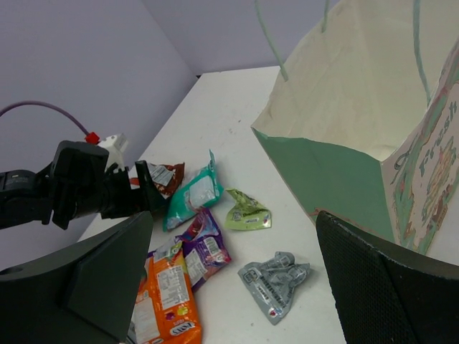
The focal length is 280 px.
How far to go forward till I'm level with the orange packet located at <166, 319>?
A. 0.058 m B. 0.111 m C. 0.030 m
C
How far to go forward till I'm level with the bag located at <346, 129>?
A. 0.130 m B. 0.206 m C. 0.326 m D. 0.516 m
B
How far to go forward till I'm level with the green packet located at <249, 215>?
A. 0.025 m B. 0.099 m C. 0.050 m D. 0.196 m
D
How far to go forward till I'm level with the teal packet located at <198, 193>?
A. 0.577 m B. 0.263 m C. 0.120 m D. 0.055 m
B
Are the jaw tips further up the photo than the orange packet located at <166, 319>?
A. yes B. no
A
